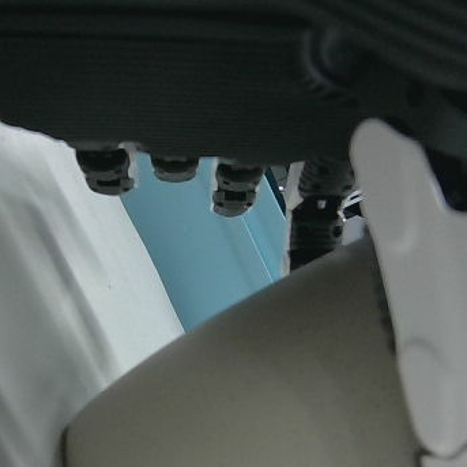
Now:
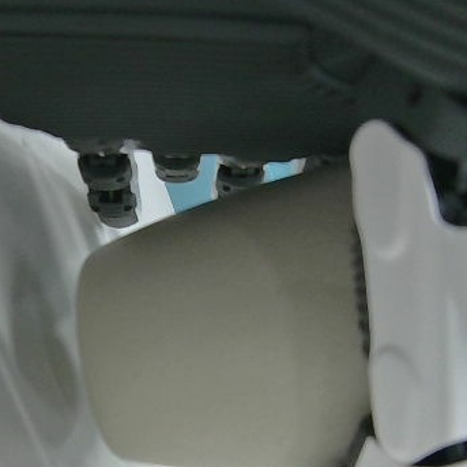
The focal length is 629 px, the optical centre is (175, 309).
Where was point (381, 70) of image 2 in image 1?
on the gripper
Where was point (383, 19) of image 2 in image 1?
on the gripper
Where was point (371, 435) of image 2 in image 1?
on the gripper
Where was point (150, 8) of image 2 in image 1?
on the gripper
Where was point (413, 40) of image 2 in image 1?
on the gripper
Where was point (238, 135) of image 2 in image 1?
on the gripper
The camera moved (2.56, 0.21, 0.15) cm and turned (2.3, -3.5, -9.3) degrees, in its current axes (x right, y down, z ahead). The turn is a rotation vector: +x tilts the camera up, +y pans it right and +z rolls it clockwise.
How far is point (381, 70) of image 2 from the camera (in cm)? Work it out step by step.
Match in image 1: it moves with the camera, so can't triangulate
Depth ~ 7.6 cm
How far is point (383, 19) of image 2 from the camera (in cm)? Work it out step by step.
Match in image 1: it moves with the camera, so can't triangulate
Depth ~ 6.3 cm
